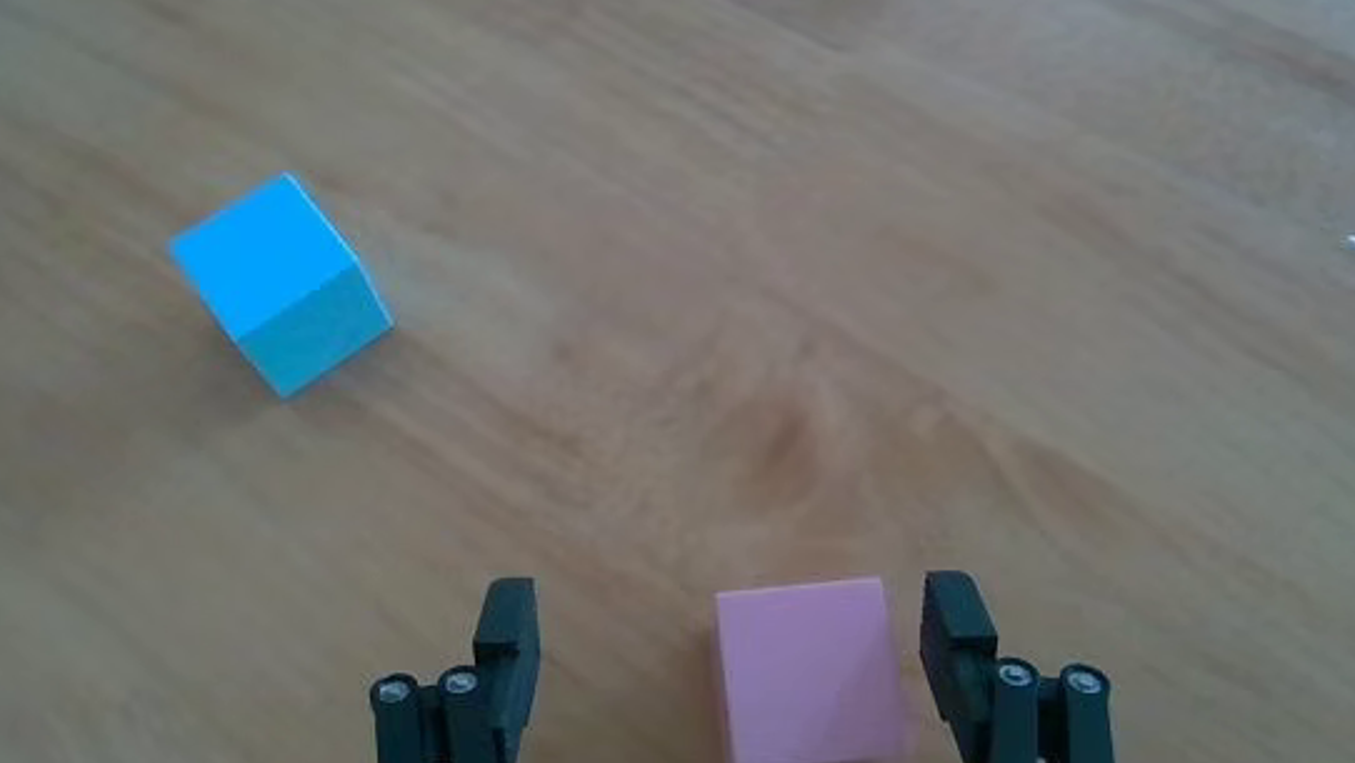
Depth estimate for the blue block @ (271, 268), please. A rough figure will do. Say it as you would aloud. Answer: Eight inches.
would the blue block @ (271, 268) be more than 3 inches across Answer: No.
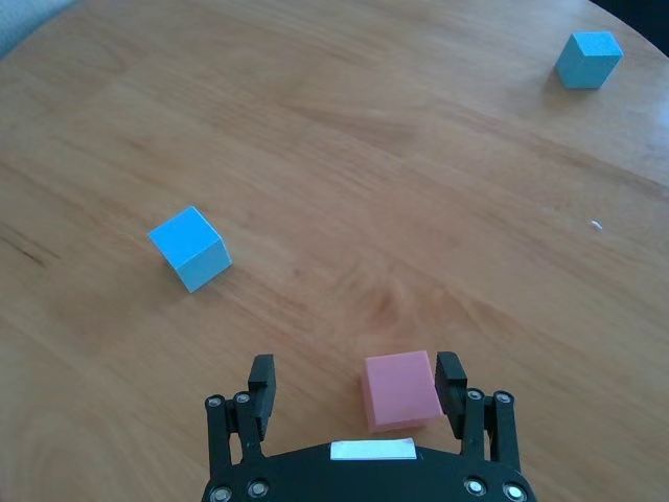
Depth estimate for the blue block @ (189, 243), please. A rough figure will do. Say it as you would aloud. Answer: Nine inches.
